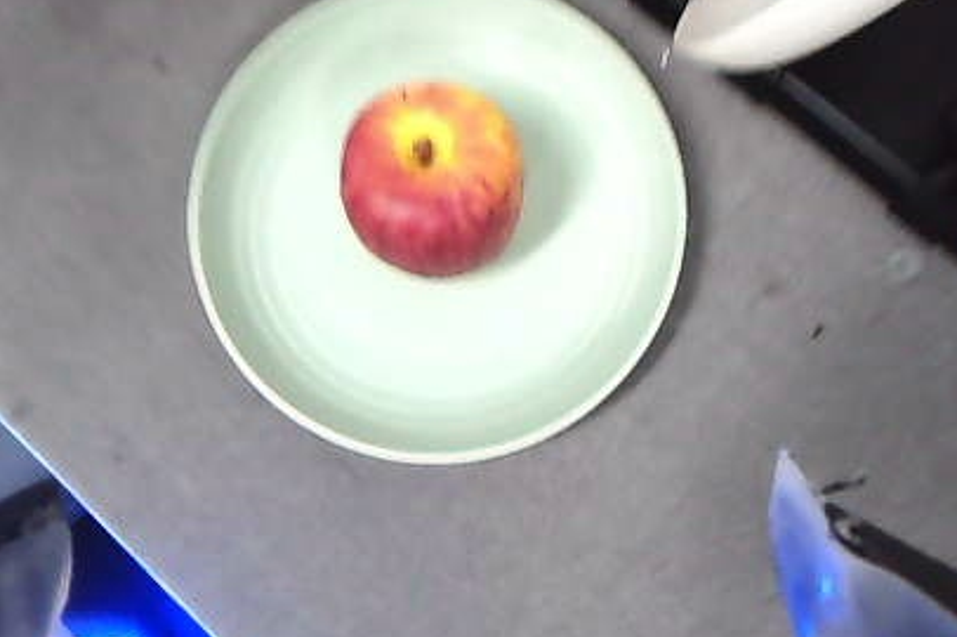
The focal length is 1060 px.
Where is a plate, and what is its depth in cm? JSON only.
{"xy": [576, 312], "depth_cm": 43.3}
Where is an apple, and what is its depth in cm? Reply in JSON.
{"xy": [432, 173], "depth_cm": 38.1}
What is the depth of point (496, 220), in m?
0.390
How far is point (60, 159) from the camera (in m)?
0.464
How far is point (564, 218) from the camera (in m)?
0.444
